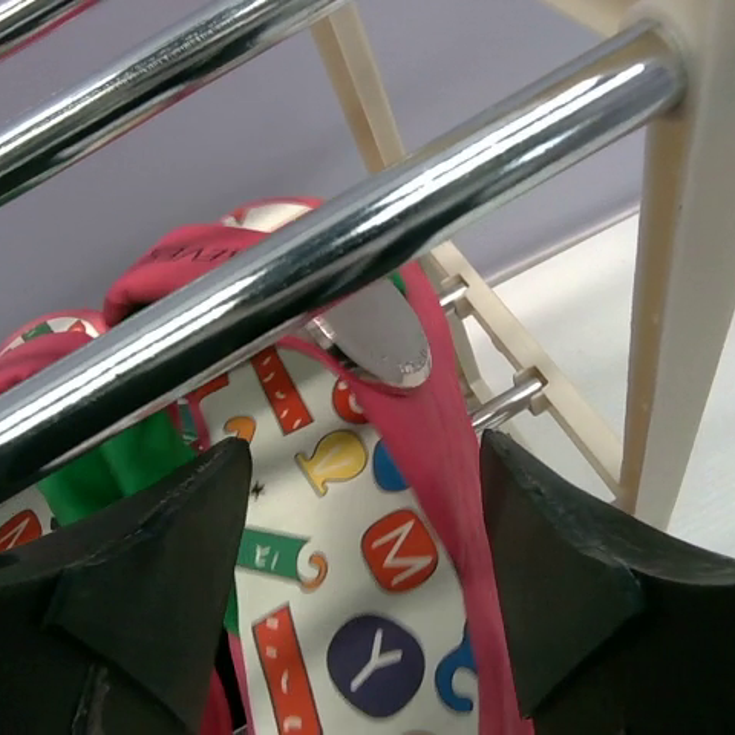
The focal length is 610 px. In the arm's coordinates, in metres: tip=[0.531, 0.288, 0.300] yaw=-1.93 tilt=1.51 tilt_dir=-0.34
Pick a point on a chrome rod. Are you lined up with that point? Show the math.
Chrome rod: pixel (642, 65)
Going straight down, the gripper lands at: (403, 501)
Offset right in the picture ≈ 0.064 m
Offset up in the picture ≈ -0.010 m, after correcting for the viewing angle (in raw pixels, the point is above the landing spot)
Picture right, in the arm's axes = (cos(yaw), sin(yaw)) = (cos(-1.93), sin(-1.93)) = (-0.352, -0.936)
Picture up, in the arm's axes = (-sin(yaw), cos(yaw)) = (0.936, -0.352)
Move = offset right · picture right + offset up · picture up = 0.064 · (-0.352, -0.936) + (-0.010) · (0.936, -0.352) = (-0.032, -0.056) m
New position = tip + move = (0.531, 0.288) + (-0.032, -0.056) = (0.499, 0.232) m
Length of the move = √((-0.032)² + (-0.056)²) = 0.064 m
Lined up (within 0.02 m)? 0.064 ≥ 0.02, so no
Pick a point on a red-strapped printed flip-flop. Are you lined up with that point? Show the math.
Red-strapped printed flip-flop: pixel (369, 623)
Going straight down, the gripper lands at: (403, 501)
Offset right in the picture ≈ -0.010 m
Offset up in the picture ≈ -0.033 m
Picture right, in the arm's axes = (cos(yaw), sin(yaw)) = (cos(-1.93), sin(-1.93)) = (-0.352, -0.936)
Picture up, in the arm's axes = (-sin(yaw), cos(yaw)) = (0.936, -0.352)
Move = offset right · picture right + offset up · picture up = -0.010 · (-0.352, -0.936) + (-0.033) · (0.936, -0.352) = (-0.027, 0.021) m
New position = tip + move = (0.531, 0.288) + (-0.027, 0.021) = (0.504, 0.309) m
Length of the move = √((-0.027)² + 0.021²) = 0.034 m
Lined up (within 0.02 m)? 0.034 ≥ 0.02, so no
